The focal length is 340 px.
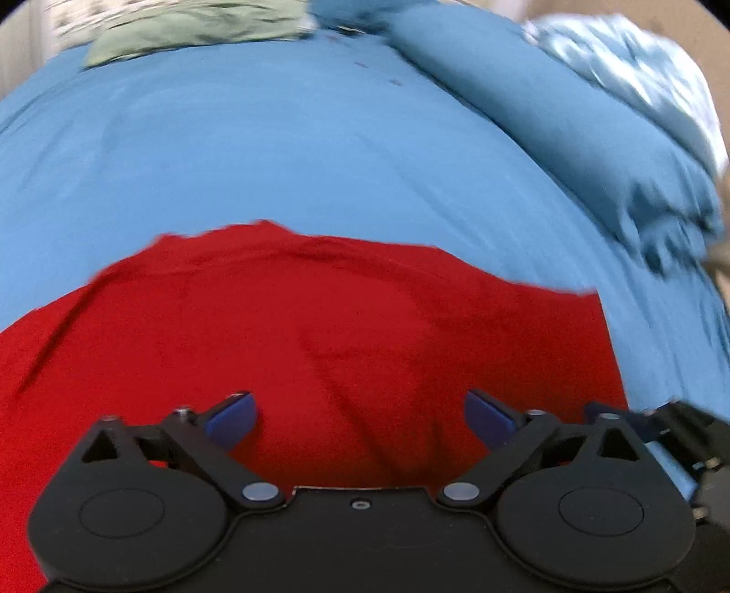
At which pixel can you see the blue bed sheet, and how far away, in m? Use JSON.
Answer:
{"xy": [273, 151], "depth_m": 0.320}

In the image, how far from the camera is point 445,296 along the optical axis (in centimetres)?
24.7

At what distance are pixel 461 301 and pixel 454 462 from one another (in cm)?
11.9

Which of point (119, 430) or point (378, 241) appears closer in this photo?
point (119, 430)

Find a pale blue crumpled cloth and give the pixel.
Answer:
(639, 82)

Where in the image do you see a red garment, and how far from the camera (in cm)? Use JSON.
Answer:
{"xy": [283, 329], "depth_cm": 20.6}

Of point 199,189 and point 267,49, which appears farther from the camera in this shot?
point 267,49

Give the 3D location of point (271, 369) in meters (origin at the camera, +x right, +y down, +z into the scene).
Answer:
(-0.053, 0.034, 0.190)

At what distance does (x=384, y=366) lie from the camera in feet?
0.675

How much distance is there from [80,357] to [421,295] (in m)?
0.243

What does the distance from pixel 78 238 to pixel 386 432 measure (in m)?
0.289

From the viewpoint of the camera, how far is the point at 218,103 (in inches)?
14.74

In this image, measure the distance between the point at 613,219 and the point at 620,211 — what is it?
0.051 feet

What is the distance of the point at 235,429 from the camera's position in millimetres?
117

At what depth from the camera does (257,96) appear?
0.402m

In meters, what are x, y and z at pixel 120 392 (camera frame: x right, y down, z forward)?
(-0.143, 0.047, 0.158)

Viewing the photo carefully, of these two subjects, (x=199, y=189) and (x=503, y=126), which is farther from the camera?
(x=503, y=126)

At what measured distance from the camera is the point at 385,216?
291 mm

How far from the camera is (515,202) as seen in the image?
0.346 metres

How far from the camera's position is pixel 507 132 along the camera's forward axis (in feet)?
1.494
